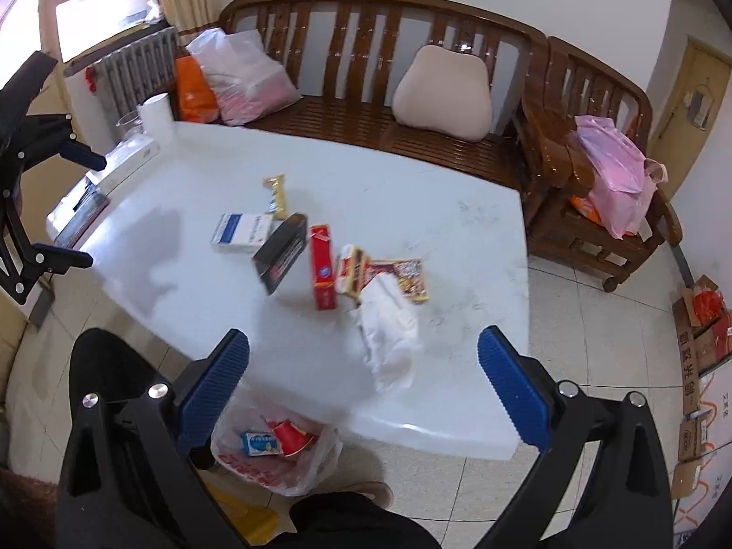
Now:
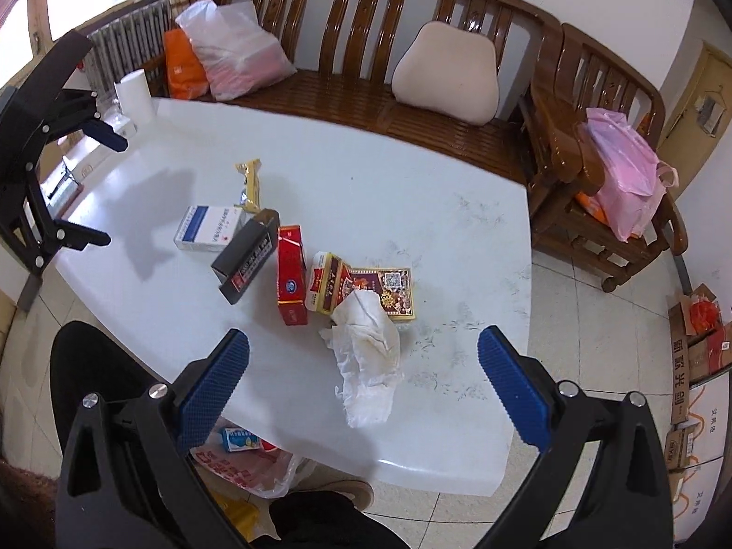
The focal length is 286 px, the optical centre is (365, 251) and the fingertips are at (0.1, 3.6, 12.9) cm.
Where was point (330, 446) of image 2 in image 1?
[361, 412]
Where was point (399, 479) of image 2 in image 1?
[423, 444]
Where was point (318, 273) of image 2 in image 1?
[346, 262]
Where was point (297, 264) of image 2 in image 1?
[328, 254]
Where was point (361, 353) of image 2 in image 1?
[386, 327]
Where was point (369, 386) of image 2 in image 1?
[393, 355]
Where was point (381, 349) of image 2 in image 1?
[402, 323]
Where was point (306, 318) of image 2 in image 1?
[335, 301]
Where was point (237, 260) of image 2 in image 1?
[275, 254]
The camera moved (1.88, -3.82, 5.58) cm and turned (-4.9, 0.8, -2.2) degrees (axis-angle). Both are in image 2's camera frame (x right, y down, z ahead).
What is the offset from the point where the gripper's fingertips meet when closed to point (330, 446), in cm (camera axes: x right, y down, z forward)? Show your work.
Same point in image 1: (361, 412)
Lens distortion: too large to triangulate
Estimated depth: about 22.4 cm
Right of the camera: about -3.3 cm
Down from the camera: about 18.5 cm
From the fingertips = (right, down, depth) - fingertips = (-3.3, 18.5, 22.4) - (0.1, 3.6, 12.9) = (-3.4, 14.9, 9.5) cm
Between the fingers? no
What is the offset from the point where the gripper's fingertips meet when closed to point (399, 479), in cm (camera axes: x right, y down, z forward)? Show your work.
Same point in image 1: (423, 444)
Lens distortion: too large to triangulate
Estimated depth: about 21.1 cm
Right of the camera: about 3.3 cm
Down from the camera: about 22.1 cm
From the fingertips = (right, down, depth) - fingertips = (3.3, 22.1, 21.1) - (0.1, 3.6, 12.9) = (3.2, 18.5, 8.2) cm
Between the fingers? no
